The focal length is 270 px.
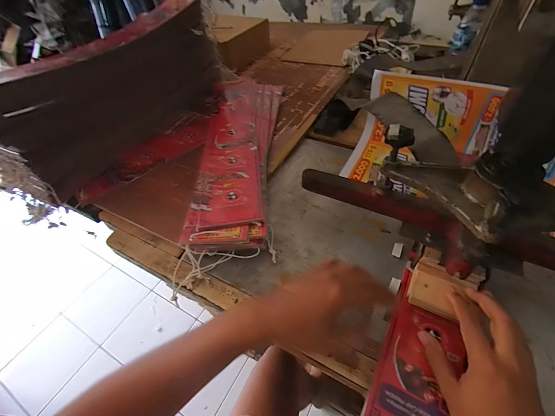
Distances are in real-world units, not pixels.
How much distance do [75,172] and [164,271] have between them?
0.306m

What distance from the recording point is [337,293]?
0.958ft

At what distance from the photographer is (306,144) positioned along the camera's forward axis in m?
0.646

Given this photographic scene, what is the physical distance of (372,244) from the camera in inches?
17.64

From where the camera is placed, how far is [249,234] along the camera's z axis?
42.2 centimetres

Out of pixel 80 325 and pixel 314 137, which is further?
pixel 80 325

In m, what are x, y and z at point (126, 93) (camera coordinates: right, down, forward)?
(-0.317, -0.240, 0.576)

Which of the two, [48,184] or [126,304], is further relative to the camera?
[126,304]

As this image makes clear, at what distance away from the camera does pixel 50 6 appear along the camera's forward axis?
173.4 centimetres

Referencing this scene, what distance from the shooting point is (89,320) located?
5.068ft

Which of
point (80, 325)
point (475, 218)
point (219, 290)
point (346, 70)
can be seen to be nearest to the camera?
point (475, 218)

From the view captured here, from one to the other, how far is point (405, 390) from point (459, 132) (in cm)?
48.2

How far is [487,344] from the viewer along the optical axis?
0.940 ft

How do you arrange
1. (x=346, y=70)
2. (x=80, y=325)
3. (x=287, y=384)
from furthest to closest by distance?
(x=80, y=325)
(x=346, y=70)
(x=287, y=384)

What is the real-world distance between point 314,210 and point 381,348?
246 millimetres

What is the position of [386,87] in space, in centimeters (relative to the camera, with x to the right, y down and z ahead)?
(22.5, -24.7, 56.2)

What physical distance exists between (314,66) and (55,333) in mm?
1703

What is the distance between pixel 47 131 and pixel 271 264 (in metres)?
0.471

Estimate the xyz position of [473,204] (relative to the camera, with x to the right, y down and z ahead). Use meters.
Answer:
(0.226, -0.004, 0.316)

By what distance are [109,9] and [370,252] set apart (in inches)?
88.80

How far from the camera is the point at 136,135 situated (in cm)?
63.4

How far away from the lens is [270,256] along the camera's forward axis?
0.436 metres
